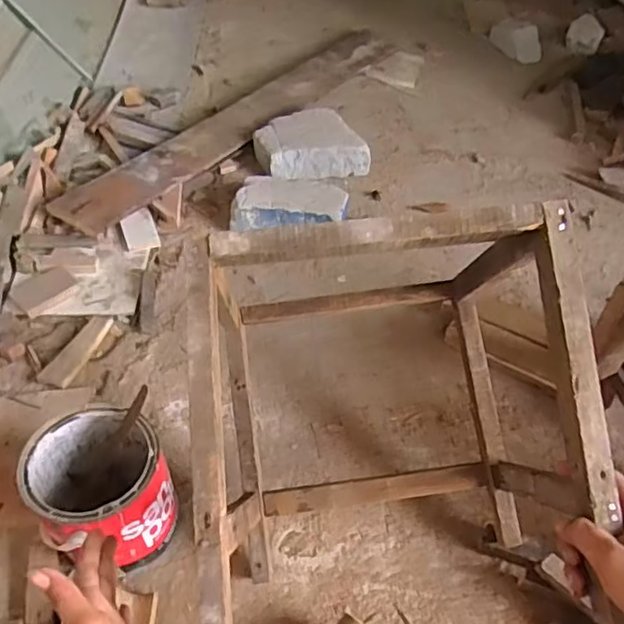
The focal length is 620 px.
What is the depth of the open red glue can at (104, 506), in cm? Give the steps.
Opposite edges: (119, 407), (119, 568)
Real size: about 19.4 cm
Size in pixels = 568 - 407 = 161 px
Distance from the camera = focal length * real size / size in pixels = 620 * 19.4 / 161 = 74.7 cm
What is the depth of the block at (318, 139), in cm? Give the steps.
Opposite edges: (253, 150), (367, 144)
Real size: about 23.8 cm
Size in pixels = sqrt((367 - 253)^2 + (150 - 144)^2) = 114 px
Distance from the camera = focal length * real size / size in pixels = 620 * 23.8 / 114 = 129.4 cm
